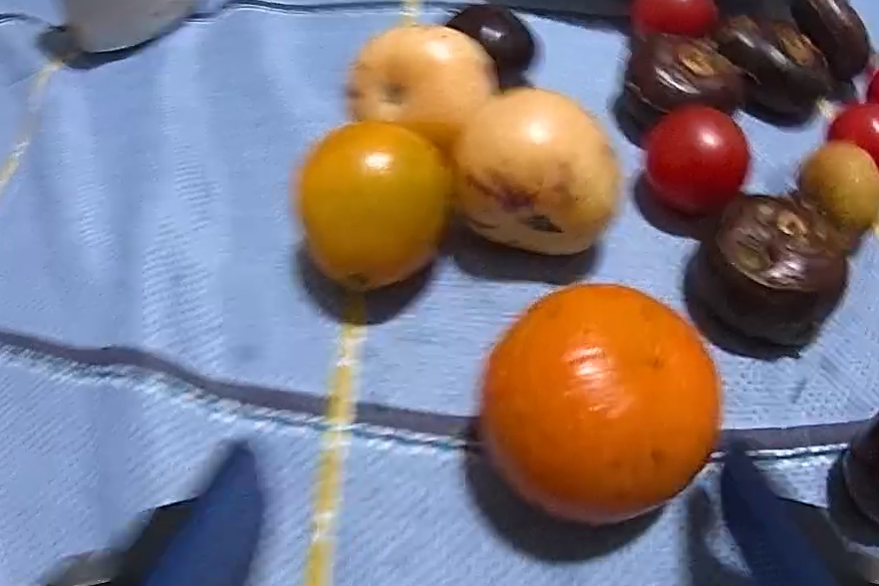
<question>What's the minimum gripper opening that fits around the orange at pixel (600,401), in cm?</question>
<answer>Measured across, the orange at pixel (600,401) comes to 4.2cm.</answer>
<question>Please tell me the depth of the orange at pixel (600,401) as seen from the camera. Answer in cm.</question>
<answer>The camera sees the orange at pixel (600,401) at a depth of 9.5cm.</answer>
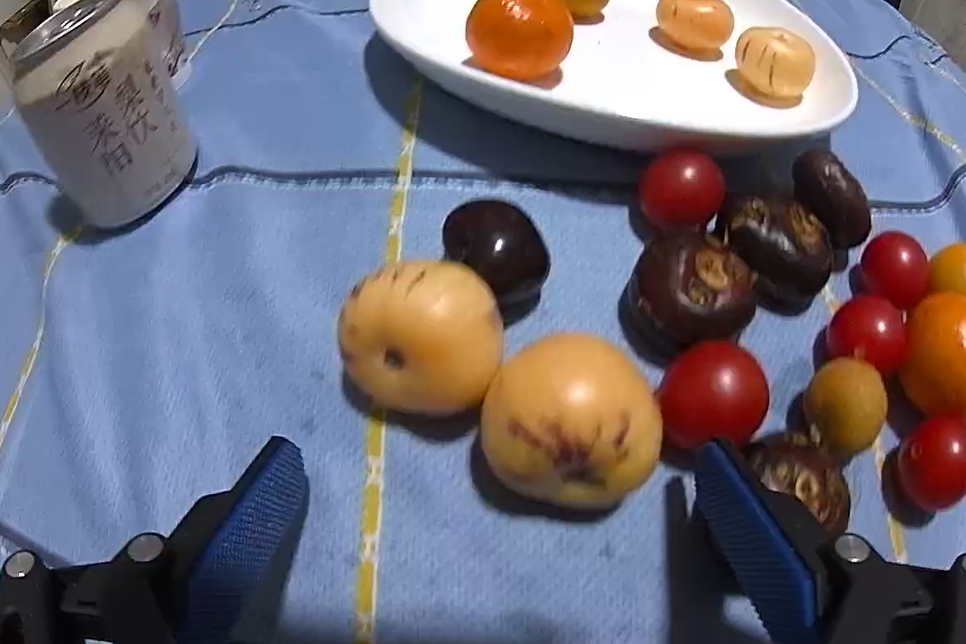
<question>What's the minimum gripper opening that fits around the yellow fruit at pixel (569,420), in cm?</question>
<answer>Measured across, the yellow fruit at pixel (569,420) comes to 4.0cm.</answer>
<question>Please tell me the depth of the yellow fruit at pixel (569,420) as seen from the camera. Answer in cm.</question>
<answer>The camera sees the yellow fruit at pixel (569,420) at a depth of 9.6cm.</answer>
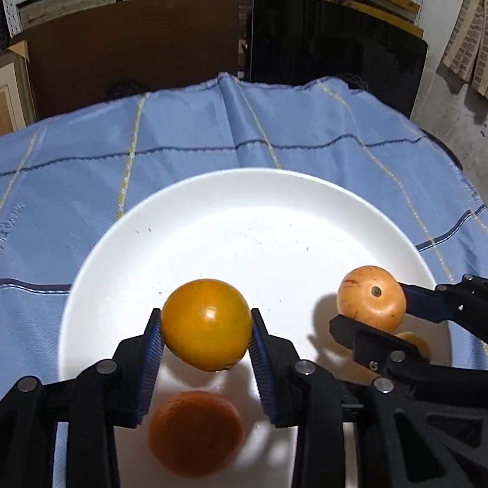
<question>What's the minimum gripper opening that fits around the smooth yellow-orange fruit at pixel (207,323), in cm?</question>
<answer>Measured across, the smooth yellow-orange fruit at pixel (207,323) comes to 3.8cm.</answer>
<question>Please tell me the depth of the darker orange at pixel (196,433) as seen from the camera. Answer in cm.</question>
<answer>The camera sees the darker orange at pixel (196,433) at a depth of 9.7cm.</answer>
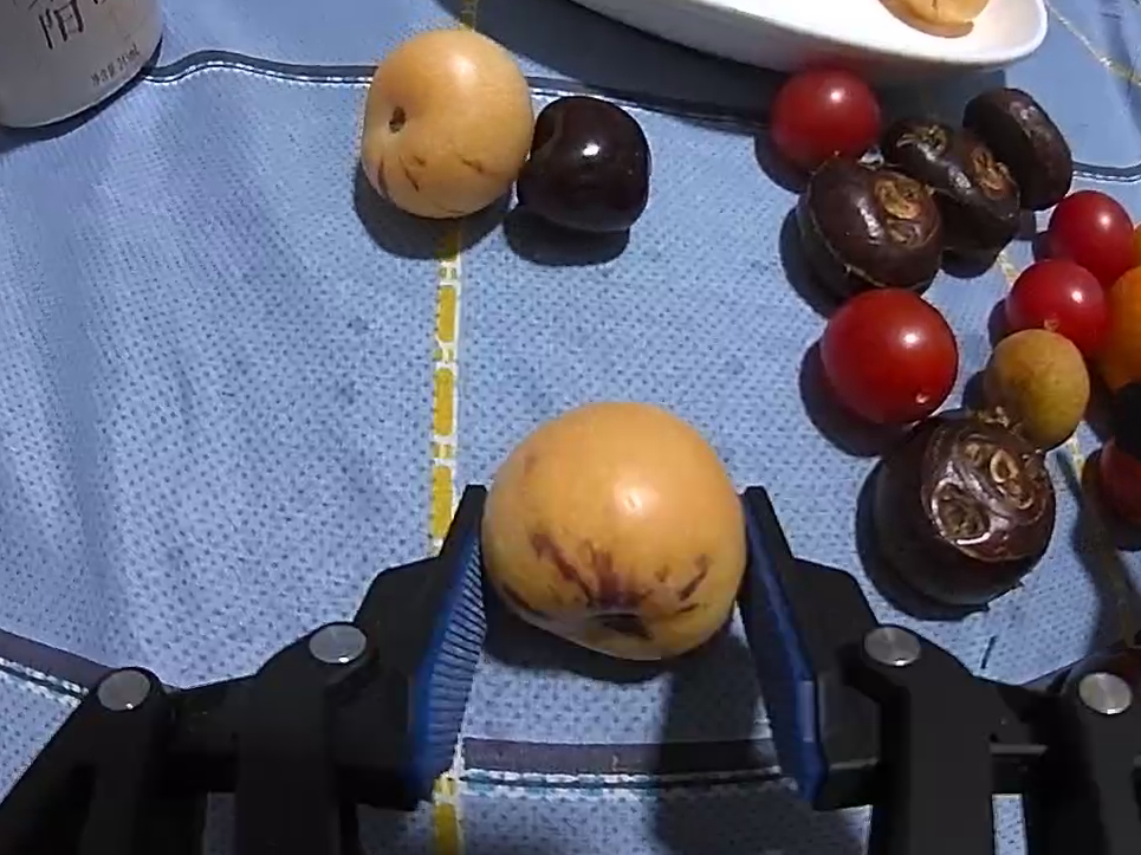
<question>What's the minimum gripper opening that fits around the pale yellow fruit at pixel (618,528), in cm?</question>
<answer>Measured across, the pale yellow fruit at pixel (618,528) comes to 3.8cm.</answer>
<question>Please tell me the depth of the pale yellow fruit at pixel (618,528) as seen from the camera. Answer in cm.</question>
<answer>The camera sees the pale yellow fruit at pixel (618,528) at a depth of 9.4cm.</answer>
